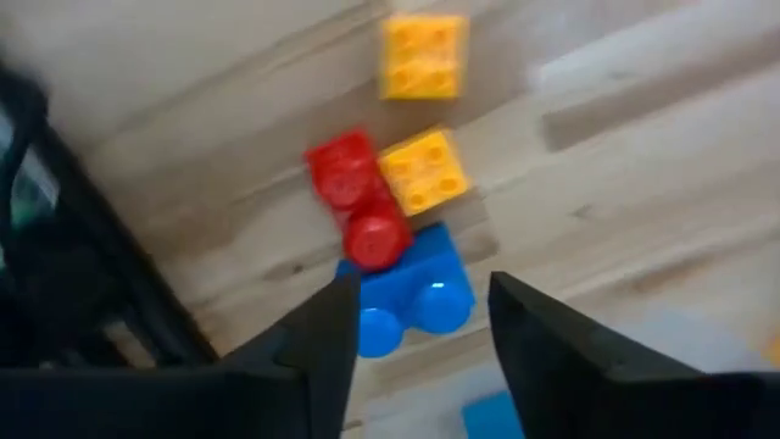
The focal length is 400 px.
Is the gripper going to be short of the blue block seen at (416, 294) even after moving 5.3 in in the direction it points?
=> Nope.
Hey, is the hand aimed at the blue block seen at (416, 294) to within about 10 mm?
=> Nope.
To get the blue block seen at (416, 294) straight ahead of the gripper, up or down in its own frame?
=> Down.
